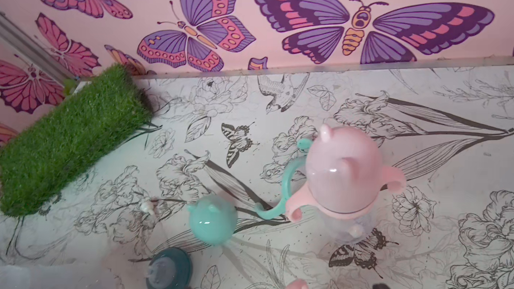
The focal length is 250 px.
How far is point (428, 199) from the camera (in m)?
0.336
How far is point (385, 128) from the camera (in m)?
0.401
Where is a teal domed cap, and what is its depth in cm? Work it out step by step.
Position in the image: (212, 213)
Endpoints: (201, 197), (225, 241)
Span in pixels = √((225 - 201)² + (241 - 197)²) = 50 px
True span ≈ 7.0 cm
Distance = focal length · true span / span in pixels = 250 · 7.0 / 50 = 35.0 cm
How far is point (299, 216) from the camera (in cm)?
28.9
